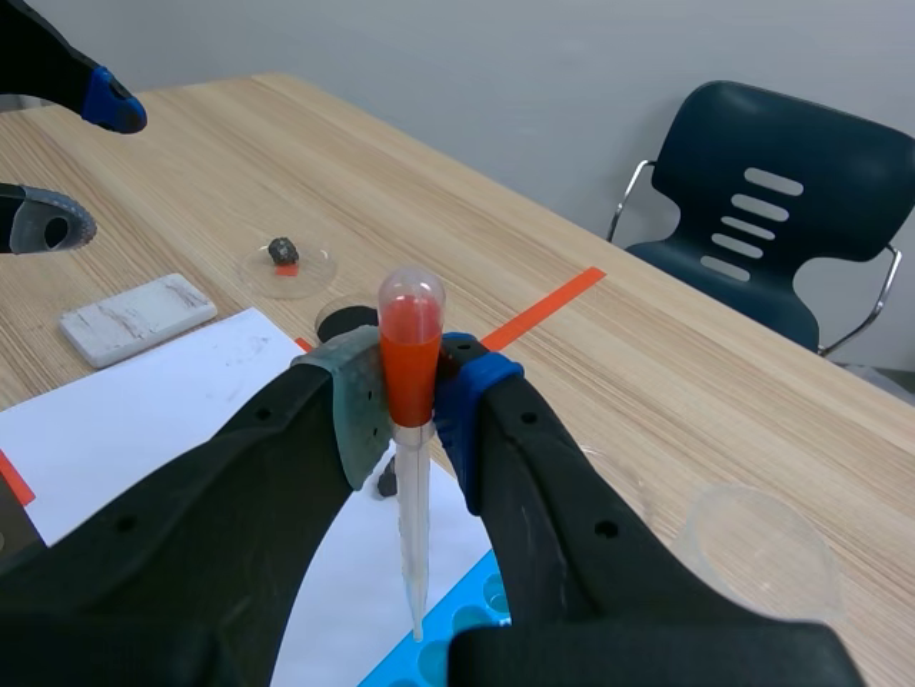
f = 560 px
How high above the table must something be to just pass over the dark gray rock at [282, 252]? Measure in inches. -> 0.8 in.
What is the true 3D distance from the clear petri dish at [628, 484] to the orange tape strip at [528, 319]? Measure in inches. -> 7.5 in.
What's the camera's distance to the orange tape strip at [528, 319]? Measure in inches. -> 21.6 in.
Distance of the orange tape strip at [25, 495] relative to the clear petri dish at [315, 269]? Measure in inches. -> 11.6 in.
